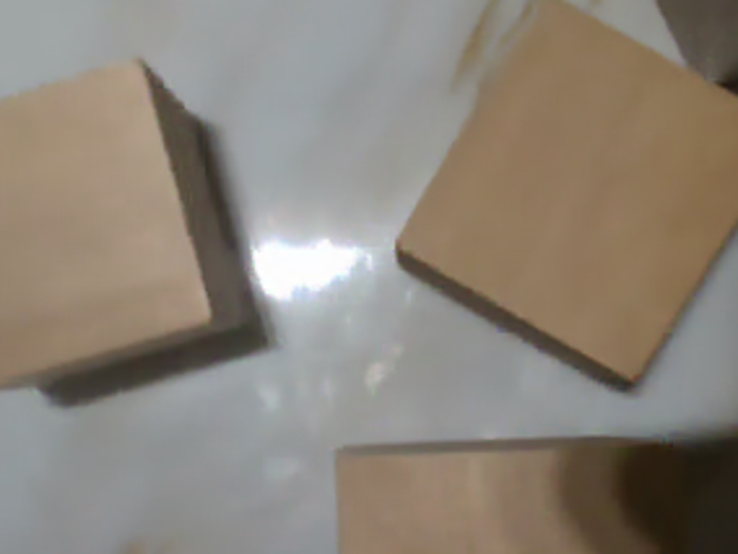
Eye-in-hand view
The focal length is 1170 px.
Straight-line distance, the surface at (235, 552) to the surface at (292, 198)? 0.093 m.
I'd like the distance from the camera to the surface at (336, 162). 0.308 m.
What's the length of the vector from the surface at (627, 550) to the surface at (274, 388)? 0.128 m.
Does the surface at (292, 198) lie beyond 0.7 m of the camera? (yes/no) No.
Compute the depth of the surface at (235, 552) in camera coordinates. 0.300 m.
Give me the range from the camera to the surface at (627, 550). 0.196 m.
